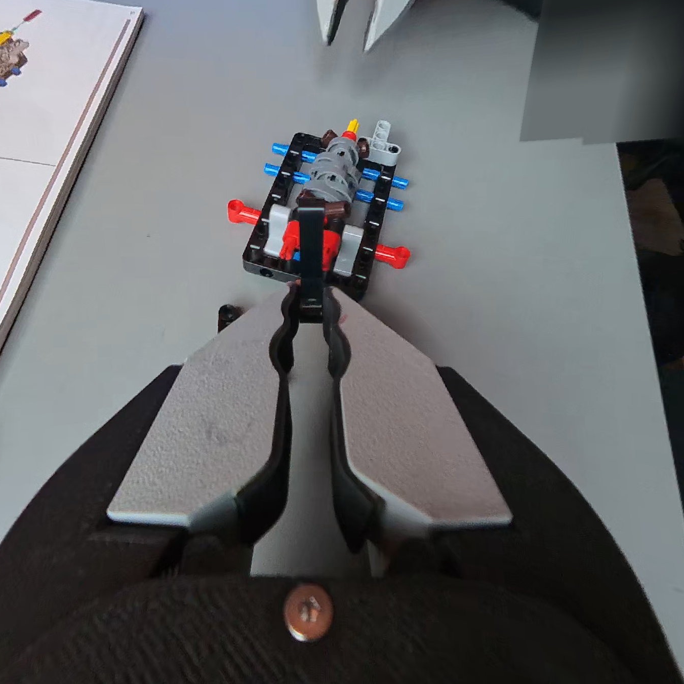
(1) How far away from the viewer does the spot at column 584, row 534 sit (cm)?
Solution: 7 centimeters.
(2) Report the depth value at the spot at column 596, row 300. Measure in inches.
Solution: 8 inches.
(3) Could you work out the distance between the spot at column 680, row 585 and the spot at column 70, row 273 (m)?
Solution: 0.27 meters.
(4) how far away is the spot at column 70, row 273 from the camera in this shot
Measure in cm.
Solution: 17 centimeters.
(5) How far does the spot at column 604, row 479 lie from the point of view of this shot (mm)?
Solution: 175 millimeters.
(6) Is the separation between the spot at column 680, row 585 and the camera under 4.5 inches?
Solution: No.
